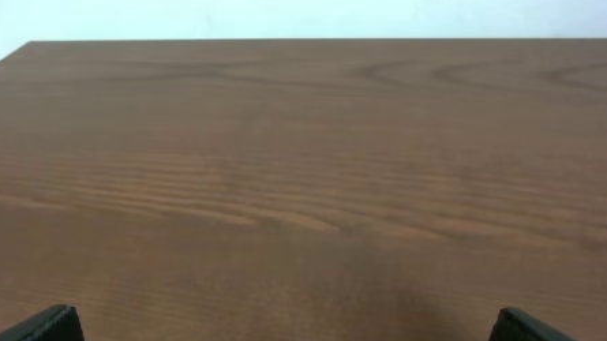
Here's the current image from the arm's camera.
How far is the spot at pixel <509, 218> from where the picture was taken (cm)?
32.6cm
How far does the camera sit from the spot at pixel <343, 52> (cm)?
56.6cm
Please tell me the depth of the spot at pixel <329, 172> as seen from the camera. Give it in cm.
37.9cm
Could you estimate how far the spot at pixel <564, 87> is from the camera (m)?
0.468m
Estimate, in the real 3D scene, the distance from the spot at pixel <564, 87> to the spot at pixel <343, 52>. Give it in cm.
24.8cm
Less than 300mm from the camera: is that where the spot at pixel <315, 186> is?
no
